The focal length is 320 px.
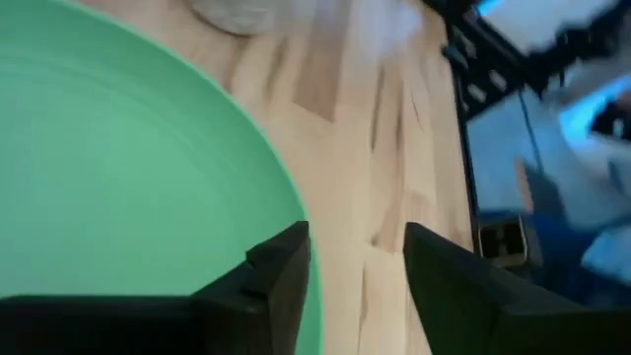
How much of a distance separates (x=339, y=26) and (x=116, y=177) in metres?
0.304

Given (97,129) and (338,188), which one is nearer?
(97,129)

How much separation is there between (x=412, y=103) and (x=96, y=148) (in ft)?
1.102

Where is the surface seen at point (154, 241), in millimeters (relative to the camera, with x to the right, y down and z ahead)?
(-93, 34, 180)

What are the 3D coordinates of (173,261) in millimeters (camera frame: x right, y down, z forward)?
(-83, 46, 181)

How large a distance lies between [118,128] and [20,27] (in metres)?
0.072

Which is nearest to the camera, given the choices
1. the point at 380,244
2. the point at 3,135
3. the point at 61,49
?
the point at 3,135

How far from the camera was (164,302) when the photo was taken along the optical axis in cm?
3.7

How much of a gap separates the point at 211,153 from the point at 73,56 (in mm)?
97

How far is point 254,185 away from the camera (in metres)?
0.221

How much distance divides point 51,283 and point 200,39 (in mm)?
198

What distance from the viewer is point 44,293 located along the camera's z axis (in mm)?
146

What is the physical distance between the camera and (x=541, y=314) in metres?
0.046

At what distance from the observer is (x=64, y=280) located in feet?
0.499

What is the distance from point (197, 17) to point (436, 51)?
15.03 inches

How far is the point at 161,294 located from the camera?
171 mm

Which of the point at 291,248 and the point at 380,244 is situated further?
the point at 380,244

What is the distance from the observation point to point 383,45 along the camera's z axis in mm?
418

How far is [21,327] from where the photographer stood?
0.036 m

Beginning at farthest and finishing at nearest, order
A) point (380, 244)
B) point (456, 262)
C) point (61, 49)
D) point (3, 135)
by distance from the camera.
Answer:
point (380, 244)
point (61, 49)
point (3, 135)
point (456, 262)

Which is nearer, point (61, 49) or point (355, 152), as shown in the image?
point (61, 49)

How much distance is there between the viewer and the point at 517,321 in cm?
5.0

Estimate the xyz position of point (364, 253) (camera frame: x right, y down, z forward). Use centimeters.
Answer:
(3.7, 5.9, 25.8)
